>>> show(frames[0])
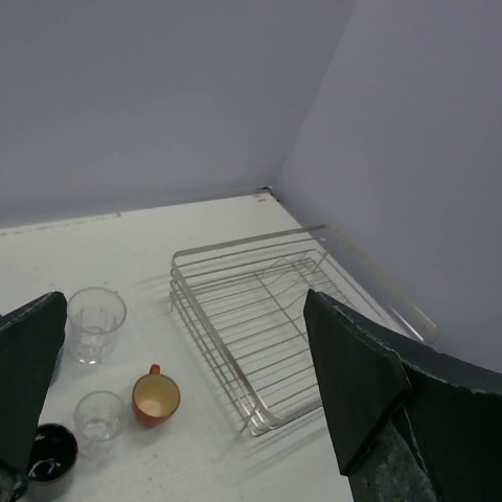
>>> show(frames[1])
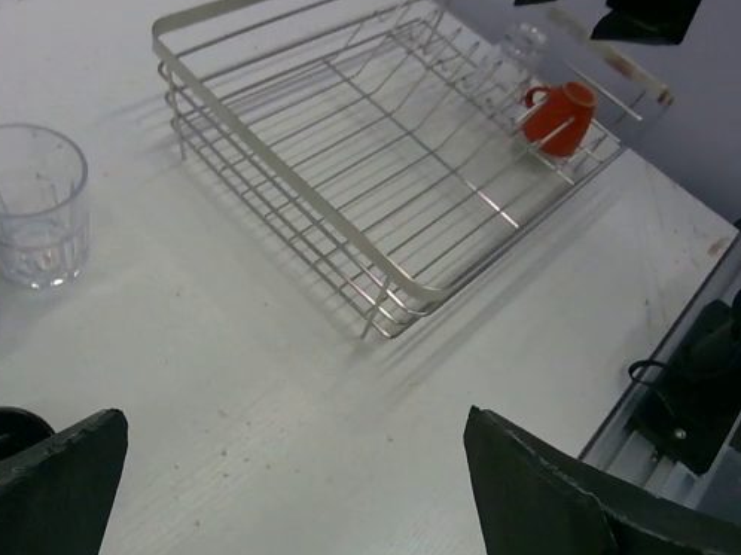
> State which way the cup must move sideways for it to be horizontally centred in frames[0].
right
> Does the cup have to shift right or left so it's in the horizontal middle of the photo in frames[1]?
left
